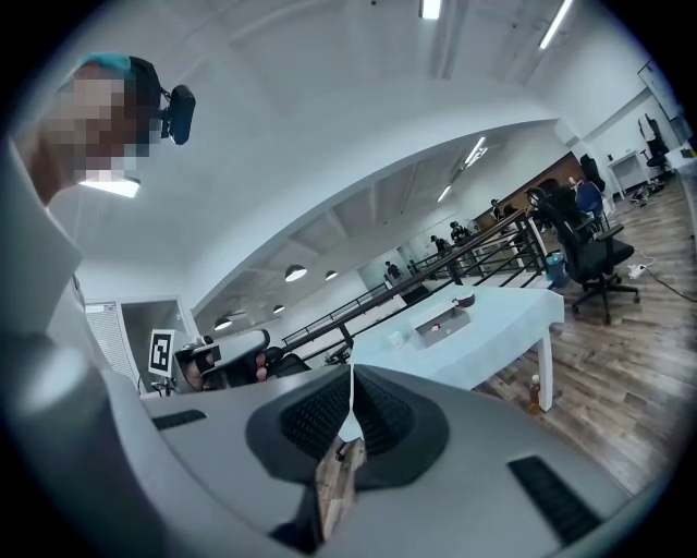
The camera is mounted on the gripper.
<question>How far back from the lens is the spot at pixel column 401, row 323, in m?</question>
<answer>1.22</answer>
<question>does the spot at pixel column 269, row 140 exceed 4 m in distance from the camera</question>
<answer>no</answer>
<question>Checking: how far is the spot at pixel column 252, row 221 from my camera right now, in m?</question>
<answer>1.86</answer>
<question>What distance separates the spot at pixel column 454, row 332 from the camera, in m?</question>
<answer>0.65</answer>
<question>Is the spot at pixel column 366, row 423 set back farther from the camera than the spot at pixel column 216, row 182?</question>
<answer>no</answer>
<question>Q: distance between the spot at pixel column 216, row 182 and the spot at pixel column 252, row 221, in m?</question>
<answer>1.08</answer>
